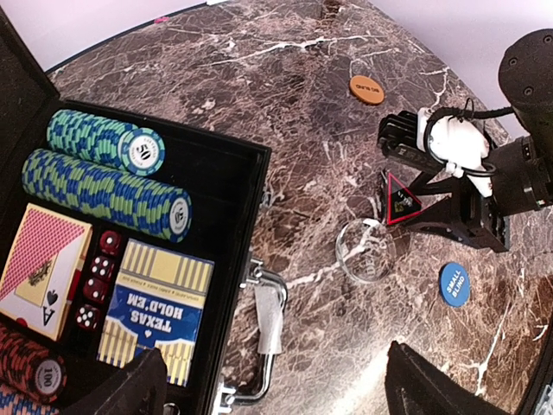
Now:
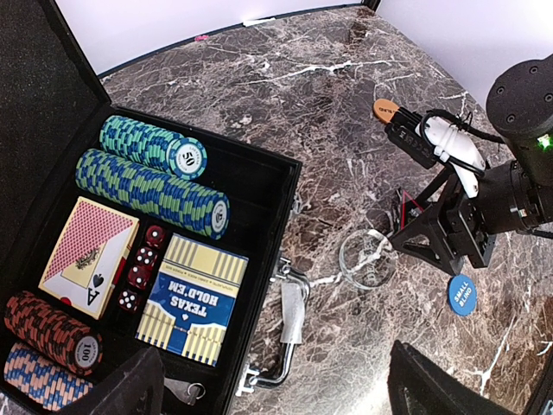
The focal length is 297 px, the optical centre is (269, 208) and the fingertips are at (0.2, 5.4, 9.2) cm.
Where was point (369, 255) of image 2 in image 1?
[352, 248]
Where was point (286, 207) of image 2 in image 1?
[254, 200]
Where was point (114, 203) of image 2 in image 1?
[64, 208]
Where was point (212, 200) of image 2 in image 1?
[169, 198]
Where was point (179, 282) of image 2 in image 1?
[138, 294]
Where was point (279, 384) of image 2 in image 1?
[260, 399]
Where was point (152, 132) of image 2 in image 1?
[101, 125]
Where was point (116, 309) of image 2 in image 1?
[74, 327]
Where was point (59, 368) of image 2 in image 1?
[22, 396]
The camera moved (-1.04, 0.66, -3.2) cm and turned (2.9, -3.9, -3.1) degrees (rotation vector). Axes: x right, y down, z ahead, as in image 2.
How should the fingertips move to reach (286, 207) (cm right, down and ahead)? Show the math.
In image 1: (254, 200)
Lens distortion: small
Without the rotation = (254, 200) rotated by (-2.9, 3.9, 3.1) degrees = (274, 215)
Shift in x = 274 - 286 = -12 px
Pixels from centre = 274 - 269 = 5 px
Depth = (focal length · move right - pixels from centre · move ahead) / shift = (297 · (-1.04) - 5 · (-3.2)) / (-12) = (-308.88 - (-16)) / (-12) = -292.88 / (-12) = 24.4 cm
Right of the camera = (x - centre x) · depth / focal length = (286 - 269) · 24.4 / 297 = 1.4 cm
Down from the camera = (y - centre y) · depth / focal length = (207 - 208) · 24.4 / 297 = -0.1 cm
Offset = (right, down, depth) - fingertips = (1.4, -0.1, 24.4) - (0.2, 5.4, 9.2) = (1.2, -5.5, 15.2) cm
Would closing now pinch that exact spot? no
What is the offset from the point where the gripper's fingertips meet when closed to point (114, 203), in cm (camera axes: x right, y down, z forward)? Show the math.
In image 1: (64, 208)
Lens distortion: too large to triangulate
Depth by eye ≈ 23.9 cm
Right of the camera ≈ -13.7 cm
Down from the camera ≈ -0.4 cm
Offset = (right, down, depth) - fingertips = (-13.7, -0.4, 23.9) - (0.2, 5.4, 9.2) = (-13.9, -5.8, 14.7) cm
Would closing now pinch that exact spot? no
